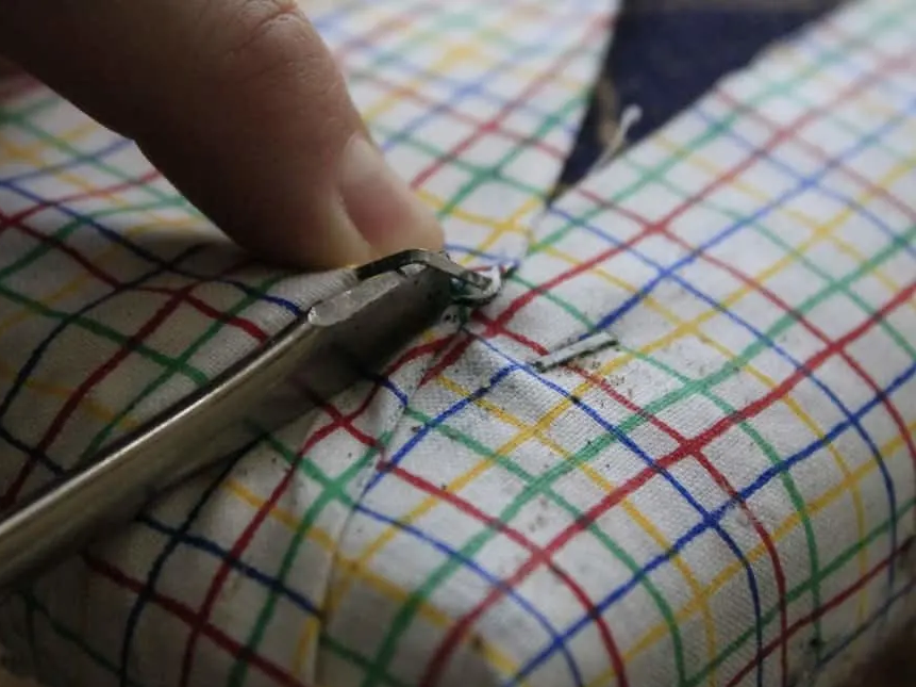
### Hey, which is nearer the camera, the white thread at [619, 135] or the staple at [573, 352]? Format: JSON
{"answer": "staple"}

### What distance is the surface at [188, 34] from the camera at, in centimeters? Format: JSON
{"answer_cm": 23.8}

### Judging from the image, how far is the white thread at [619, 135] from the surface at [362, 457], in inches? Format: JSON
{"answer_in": 3.2}

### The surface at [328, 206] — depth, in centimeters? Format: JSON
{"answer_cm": 24.5}

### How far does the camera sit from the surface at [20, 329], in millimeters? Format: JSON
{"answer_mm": 241}

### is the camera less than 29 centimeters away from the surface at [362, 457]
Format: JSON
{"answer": true}

